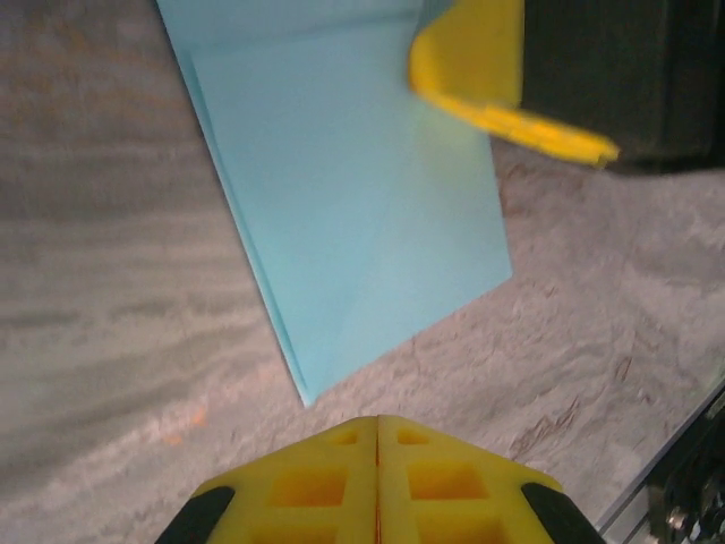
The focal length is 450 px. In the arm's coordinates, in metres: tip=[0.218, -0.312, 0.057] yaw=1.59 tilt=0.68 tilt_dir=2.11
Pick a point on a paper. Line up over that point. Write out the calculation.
Paper: at (364, 195)
Spot straight below the gripper: (287, 377)
Error right in the picture: about 0.026 m
Error up in the picture: about 0.053 m
Picture right, in the arm's axes = (cos(yaw), sin(yaw)) = (cos(1.59), sin(1.59)) = (-0.019, 1.000)
Picture up, in the arm's axes = (-sin(yaw), cos(yaw)) = (-1.000, -0.019)
Move = error right * picture right + error up * picture up = 0.026 * (-0.019, 1.000) + 0.053 * (-1.000, -0.019) = (-0.053, 0.025) m
Target = tip + move = (0.218, -0.312) + (-0.053, 0.025) = (0.165, -0.287) m
Distance to move = sqrt((-0.053)^2 + 0.025^2) = 0.059 m
Lined up before moving (within 0.02 m)? 0.059 >= 0.02, so no
